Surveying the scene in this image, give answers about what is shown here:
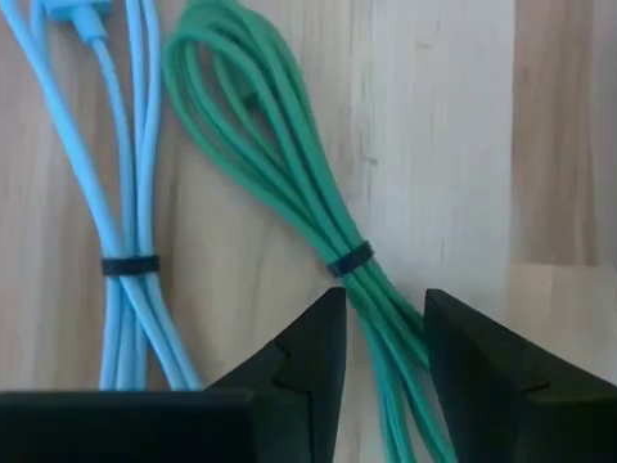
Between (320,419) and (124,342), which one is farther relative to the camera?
(124,342)

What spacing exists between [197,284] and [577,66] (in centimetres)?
12.5

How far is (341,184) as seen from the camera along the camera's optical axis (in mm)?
114

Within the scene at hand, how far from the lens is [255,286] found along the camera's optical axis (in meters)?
0.111

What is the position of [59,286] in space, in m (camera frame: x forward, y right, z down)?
(0.109, -0.061, 0.014)

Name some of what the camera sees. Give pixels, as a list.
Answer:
- green cable [271,169]
- light blue cable [90,183]

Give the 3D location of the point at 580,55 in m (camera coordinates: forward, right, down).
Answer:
(0.117, 0.081, -0.052)

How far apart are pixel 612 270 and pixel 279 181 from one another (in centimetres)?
10.1

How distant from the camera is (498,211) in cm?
11.4

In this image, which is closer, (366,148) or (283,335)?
(283,335)

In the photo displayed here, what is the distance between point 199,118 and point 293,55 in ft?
0.100

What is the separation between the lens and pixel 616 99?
11.7 centimetres

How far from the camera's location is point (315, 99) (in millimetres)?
114

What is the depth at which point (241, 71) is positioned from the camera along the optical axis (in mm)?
107

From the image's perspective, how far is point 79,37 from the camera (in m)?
0.111

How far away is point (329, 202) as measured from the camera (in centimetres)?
10.5

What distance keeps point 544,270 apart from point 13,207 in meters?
0.141
